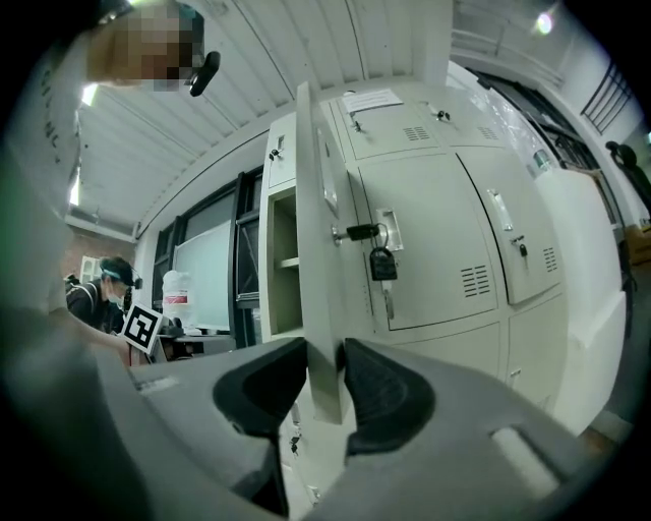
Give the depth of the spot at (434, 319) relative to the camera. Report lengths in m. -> 0.272
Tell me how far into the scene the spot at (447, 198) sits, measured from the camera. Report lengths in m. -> 0.306
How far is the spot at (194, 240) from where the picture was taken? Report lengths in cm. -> 181.7
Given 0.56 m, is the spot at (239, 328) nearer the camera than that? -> no
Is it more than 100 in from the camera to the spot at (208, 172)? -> no
